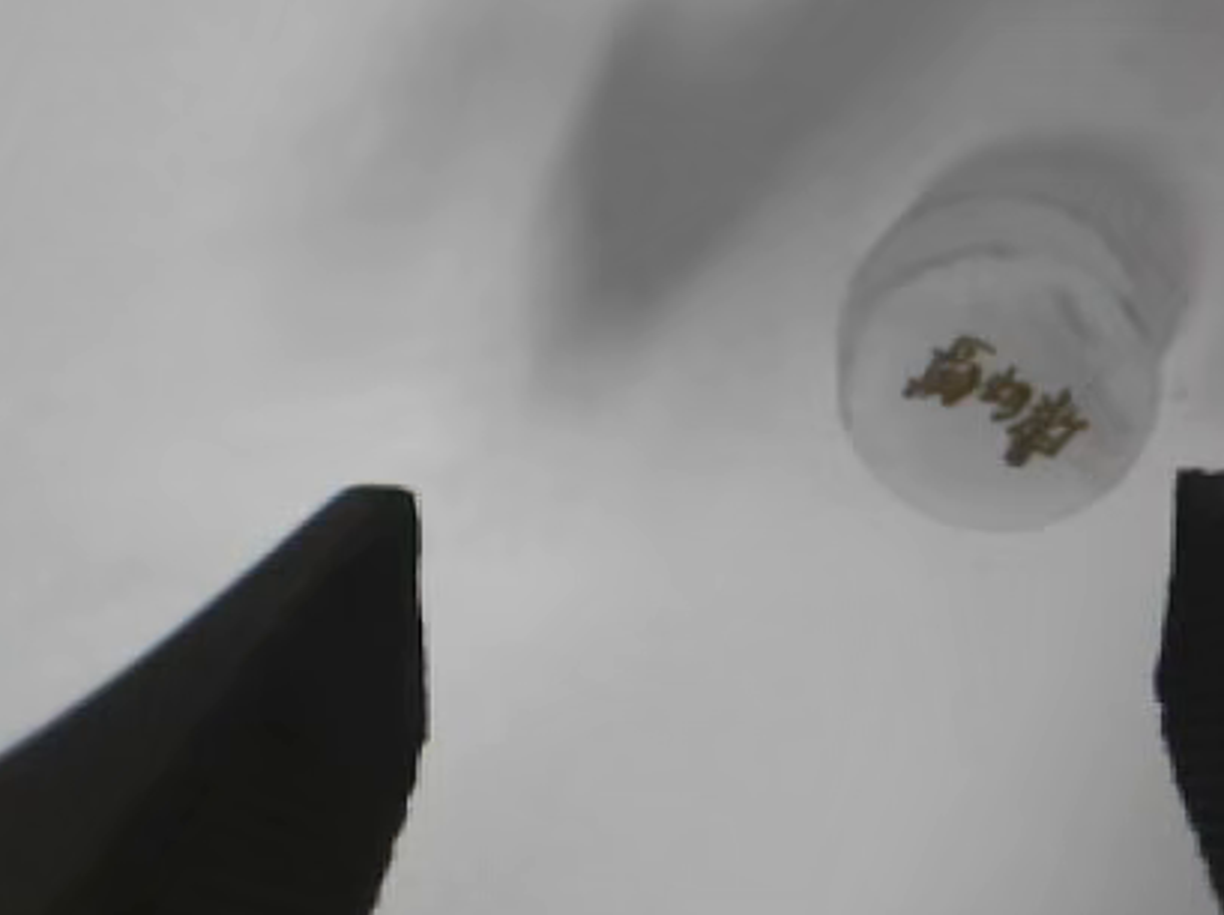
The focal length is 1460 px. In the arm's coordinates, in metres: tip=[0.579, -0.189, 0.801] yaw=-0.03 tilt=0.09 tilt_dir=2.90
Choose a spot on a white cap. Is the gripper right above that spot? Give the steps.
White cap: pixel (1007, 369)
Going straight down, the gripper lands at: (813, 452)
Offset right in the image ≈ 0.016 m
Offset up in the image ≈ 0.019 m
Image right, in the arm's axes = (cos(yaw), sin(yaw)) = (cos(-0.03), sin(-0.03)) = (1.000, -0.030)
Image up, in the arm's axes = (-sin(yaw), cos(yaw)) = (0.030, 1.000)
Move = offset right * image right + offset up * image up = 0.016 * (1.000, -0.030) + 0.019 * (0.030, 1.000) = (0.017, 0.019) m
Goal = tip + move = (0.579, -0.189) + (0.017, 0.019) = (0.596, -0.170) m
Distance to move = sqrt(0.017^2 + 0.019^2) = 0.025 m
Lined up (within 0.02 m)? 0.025 >= 0.02, so no
